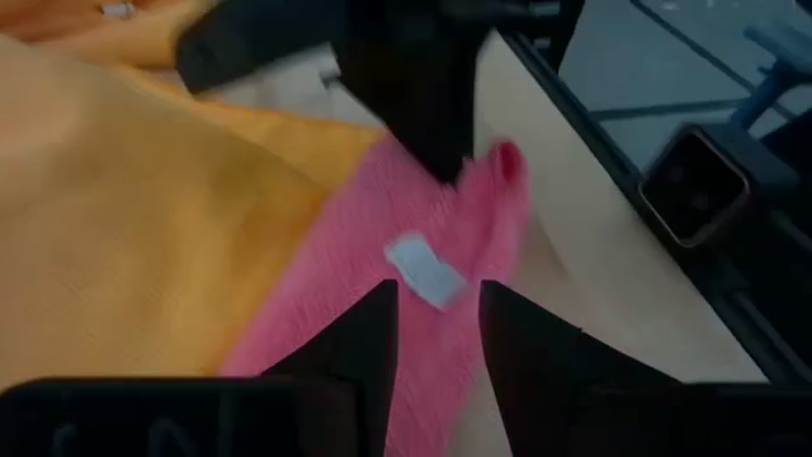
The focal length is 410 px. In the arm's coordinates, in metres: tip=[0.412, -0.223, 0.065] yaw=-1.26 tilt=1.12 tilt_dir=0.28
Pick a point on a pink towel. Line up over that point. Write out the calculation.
Pink towel: at (393, 202)
Spot straight below the gripper: (428, 389)
Offset right in the picture: about -0.015 m
Offset up in the picture: about 0.081 m
Picture right, in the arm's axes = (cos(yaw), sin(yaw)) = (cos(-1.26), sin(-1.26)) = (0.306, -0.952)
Picture up, in the arm's axes = (-sin(yaw), cos(yaw)) = (0.952, 0.306)
Move = offset right * picture right + offset up * picture up = -0.015 * (0.306, -0.952) + 0.081 * (0.952, 0.306) = (0.073, 0.039) m
New position = tip + move = (0.412, -0.223) + (0.073, 0.039) = (0.485, -0.184) m
Distance to move = sqrt(0.073^2 + 0.039^2) = 0.083 m
Already lined up (within 0.02 m)? 0.083 >= 0.02, so no
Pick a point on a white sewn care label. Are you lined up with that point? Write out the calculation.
White sewn care label: at (433, 278)
Spot straight below the gripper: (428, 389)
Offset right in the picture: about 0.003 m
Offset up in the picture: about 0.046 m
Picture right, in the arm's axes = (cos(yaw), sin(yaw)) = (cos(-1.26), sin(-1.26)) = (0.306, -0.952)
Picture up, in the arm's axes = (-sin(yaw), cos(yaw)) = (0.952, 0.306)
Move = offset right * picture right + offset up * picture up = 0.003 * (0.306, -0.952) + 0.046 * (0.952, 0.306) = (0.045, 0.011) m
New position = tip + move = (0.412, -0.223) + (0.045, 0.011) = (0.457, -0.212) m
Distance to move = sqrt(0.045^2 + 0.011^2) = 0.046 m
Lined up (within 0.02 m)? 0.046 >= 0.02, so no
